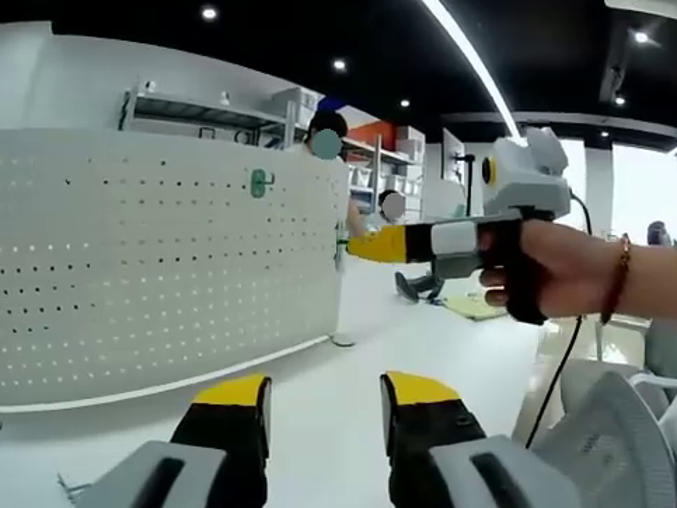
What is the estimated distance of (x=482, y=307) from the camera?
0.84 m

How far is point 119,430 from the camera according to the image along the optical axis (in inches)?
9.90

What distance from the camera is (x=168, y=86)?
2.17 m

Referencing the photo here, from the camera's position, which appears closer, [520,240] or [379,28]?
[520,240]

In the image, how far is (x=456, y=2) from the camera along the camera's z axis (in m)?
1.83

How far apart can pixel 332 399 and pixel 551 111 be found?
5623mm

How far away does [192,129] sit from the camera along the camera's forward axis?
245.5cm

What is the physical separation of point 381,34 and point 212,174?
3.29 m

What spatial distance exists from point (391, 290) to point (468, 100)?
469.1 cm

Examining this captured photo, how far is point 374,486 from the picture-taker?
0.25 m

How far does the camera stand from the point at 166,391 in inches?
14.29

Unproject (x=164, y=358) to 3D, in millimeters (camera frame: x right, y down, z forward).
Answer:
(-253, 160, 365)

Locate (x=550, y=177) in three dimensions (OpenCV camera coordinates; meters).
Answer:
(0.168, -0.057, 0.184)

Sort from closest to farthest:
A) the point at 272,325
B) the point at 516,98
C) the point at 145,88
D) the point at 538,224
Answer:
the point at 538,224 < the point at 272,325 < the point at 145,88 < the point at 516,98

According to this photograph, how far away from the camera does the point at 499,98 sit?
10.377ft

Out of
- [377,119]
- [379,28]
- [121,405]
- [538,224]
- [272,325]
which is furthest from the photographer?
[377,119]

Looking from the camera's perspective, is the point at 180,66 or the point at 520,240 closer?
the point at 520,240

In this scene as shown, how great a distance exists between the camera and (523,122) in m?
4.31

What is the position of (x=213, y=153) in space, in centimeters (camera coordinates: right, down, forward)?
(-17.6, -14.2, 37.6)

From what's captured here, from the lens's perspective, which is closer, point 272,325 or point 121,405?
point 121,405

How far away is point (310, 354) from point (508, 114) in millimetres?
4772

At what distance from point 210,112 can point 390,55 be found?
236.2 centimetres

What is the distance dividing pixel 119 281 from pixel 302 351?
36.6 centimetres
